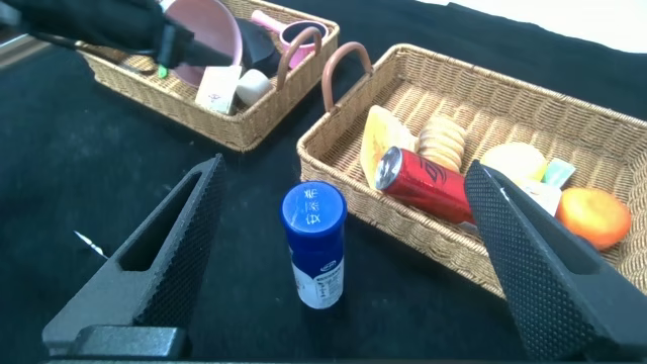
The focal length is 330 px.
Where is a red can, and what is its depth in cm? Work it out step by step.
Position in the image: (428, 186)
Edge pixels: (419, 208), (439, 165)
Span in the image = √((439 − 419)² + (208 − 165)²) = 47 px
Real span ≈ 5.1 cm
Depth = focal length × real span / span in the image = 330 × 5.1 / 47 = 35.8 cm
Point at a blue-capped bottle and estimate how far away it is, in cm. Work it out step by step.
Position in the image: (313, 208)
Edge pixels: (289, 245), (343, 245)
Span in the image = 343 − 289 = 54 px
Real span ≈ 4.3 cm
Depth = focal length × real span / span in the image = 330 × 4.3 / 54 = 26.3 cm
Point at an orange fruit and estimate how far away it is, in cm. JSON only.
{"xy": [593, 215], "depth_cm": 35.9}
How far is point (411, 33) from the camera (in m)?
0.682
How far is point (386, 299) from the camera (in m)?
0.368
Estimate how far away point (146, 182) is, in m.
0.481
